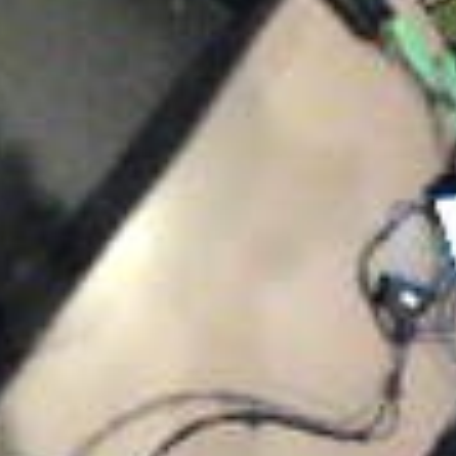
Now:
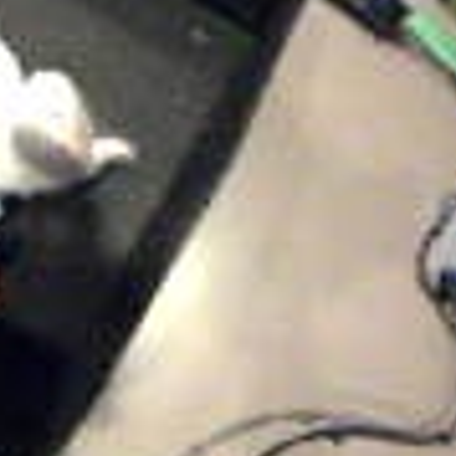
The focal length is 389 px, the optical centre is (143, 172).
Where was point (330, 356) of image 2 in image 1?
[261, 343]
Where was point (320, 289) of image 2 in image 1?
[260, 276]
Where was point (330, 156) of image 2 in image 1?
[291, 147]
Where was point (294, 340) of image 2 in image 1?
[229, 323]
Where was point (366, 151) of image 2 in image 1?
[327, 147]
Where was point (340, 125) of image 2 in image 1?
[306, 118]
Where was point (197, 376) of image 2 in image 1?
[129, 348]
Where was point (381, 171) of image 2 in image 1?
[338, 170]
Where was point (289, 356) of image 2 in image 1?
[222, 338]
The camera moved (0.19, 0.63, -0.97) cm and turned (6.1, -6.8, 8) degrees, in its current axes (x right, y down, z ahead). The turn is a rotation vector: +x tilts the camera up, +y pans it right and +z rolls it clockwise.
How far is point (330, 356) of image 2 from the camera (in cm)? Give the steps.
In image 1: (261, 343)
Lens distortion: too large to triangulate
Depth ~ 31.3 cm
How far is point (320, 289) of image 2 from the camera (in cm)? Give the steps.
In image 1: (260, 276)
Lens distortion: too large to triangulate
Depth ~ 33.1 cm
